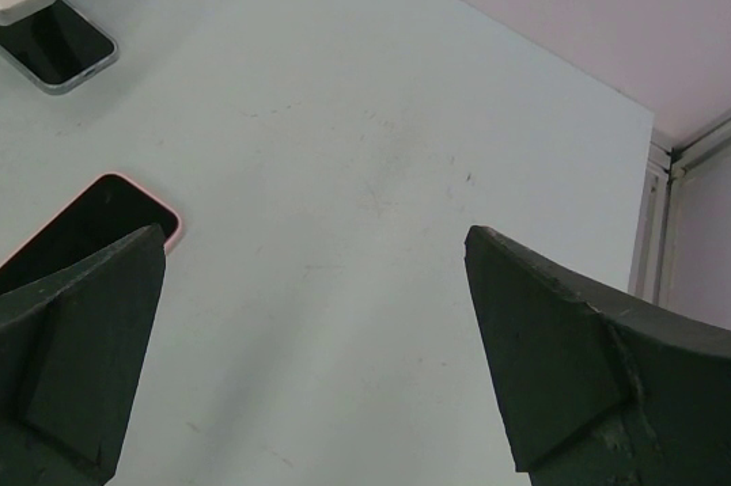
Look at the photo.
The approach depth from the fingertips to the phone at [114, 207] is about 14.3 cm.
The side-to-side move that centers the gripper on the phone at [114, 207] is 14.5 cm left.
